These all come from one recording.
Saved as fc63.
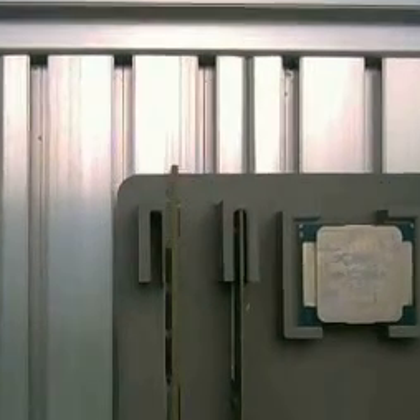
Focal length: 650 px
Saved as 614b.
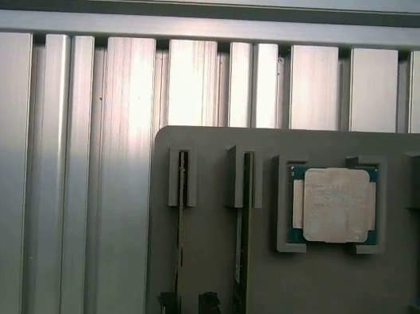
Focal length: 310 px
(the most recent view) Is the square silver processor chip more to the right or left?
Right.
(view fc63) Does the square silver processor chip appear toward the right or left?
Right.
